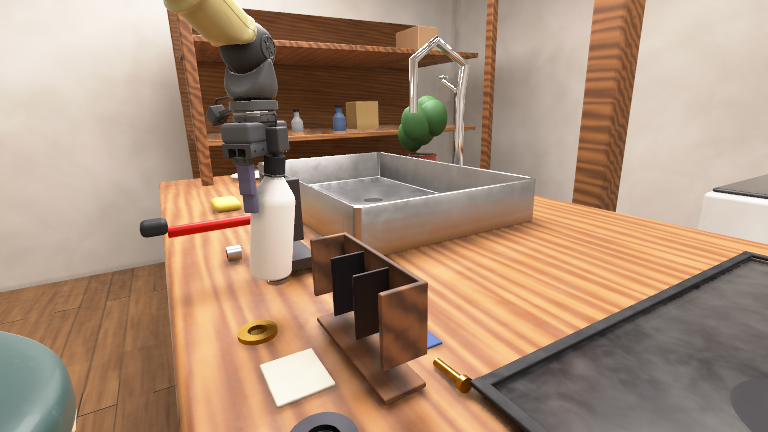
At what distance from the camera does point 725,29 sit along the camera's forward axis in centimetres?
230.0

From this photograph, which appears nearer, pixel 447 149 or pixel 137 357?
pixel 137 357

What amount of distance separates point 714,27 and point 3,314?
15.732 feet

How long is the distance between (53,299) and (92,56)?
1.734m

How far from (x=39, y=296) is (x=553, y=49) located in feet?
14.370

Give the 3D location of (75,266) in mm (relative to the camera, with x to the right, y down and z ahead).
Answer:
(-2390, 391, 2991)

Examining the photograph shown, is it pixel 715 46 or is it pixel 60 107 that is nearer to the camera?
pixel 715 46

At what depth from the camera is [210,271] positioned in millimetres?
850

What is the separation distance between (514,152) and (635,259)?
3123 mm

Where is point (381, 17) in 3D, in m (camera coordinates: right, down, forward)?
(-0.025, -1.951, 3.793)

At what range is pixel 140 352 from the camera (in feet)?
6.725

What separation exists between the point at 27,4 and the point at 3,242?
5.365 feet

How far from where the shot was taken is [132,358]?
2.001 m

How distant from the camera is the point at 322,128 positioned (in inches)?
118.23

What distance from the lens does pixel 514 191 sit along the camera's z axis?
42.78 inches

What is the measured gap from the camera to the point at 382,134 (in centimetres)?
248.0

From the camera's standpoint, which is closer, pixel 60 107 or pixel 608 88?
pixel 608 88

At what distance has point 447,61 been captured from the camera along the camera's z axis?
292.2cm

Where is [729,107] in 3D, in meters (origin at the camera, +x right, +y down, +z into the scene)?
(2.094, -0.658, 2.339)

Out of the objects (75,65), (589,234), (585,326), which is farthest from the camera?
(75,65)

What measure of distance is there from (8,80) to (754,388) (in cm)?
379.6

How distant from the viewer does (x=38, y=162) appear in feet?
9.012

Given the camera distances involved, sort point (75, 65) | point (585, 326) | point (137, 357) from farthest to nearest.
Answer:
point (75, 65)
point (137, 357)
point (585, 326)
